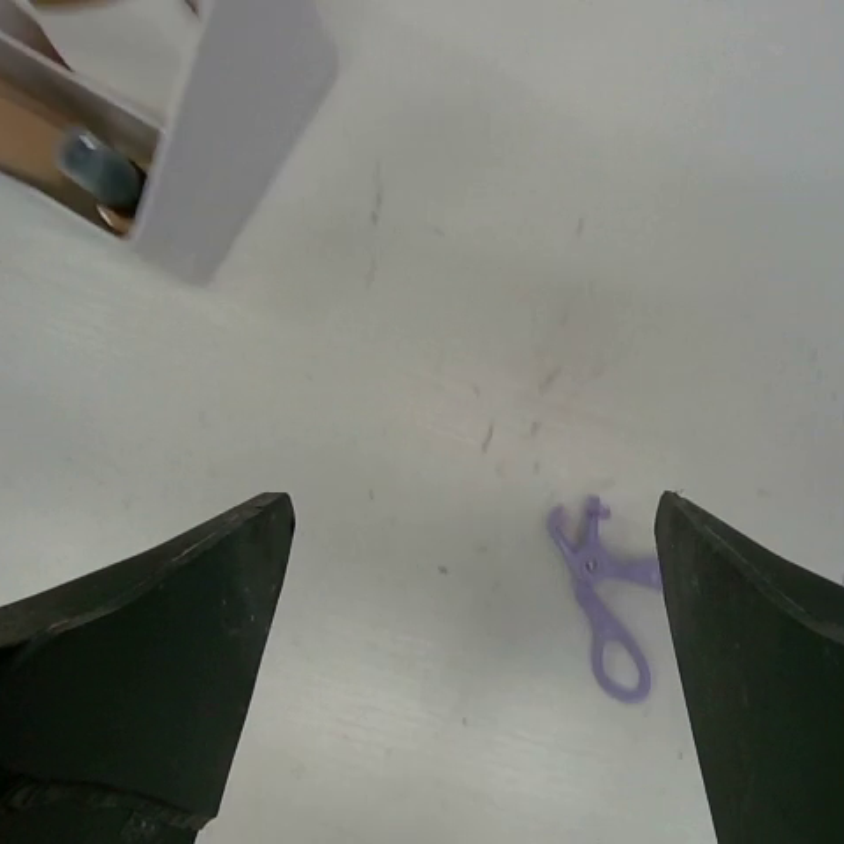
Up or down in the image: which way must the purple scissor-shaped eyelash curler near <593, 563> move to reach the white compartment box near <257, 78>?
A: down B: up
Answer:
B
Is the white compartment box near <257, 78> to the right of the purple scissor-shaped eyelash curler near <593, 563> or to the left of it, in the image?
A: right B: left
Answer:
B
